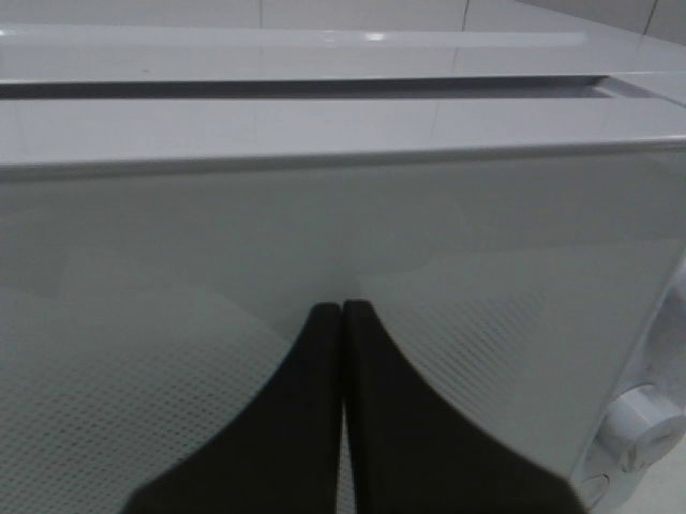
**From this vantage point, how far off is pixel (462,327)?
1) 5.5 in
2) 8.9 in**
1

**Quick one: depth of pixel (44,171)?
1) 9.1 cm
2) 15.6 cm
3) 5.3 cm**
1

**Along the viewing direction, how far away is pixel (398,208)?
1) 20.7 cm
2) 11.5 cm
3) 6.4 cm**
2

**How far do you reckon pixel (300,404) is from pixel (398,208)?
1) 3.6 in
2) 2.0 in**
2

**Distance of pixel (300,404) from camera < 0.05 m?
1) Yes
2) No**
2

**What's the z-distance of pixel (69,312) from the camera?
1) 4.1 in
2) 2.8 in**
1

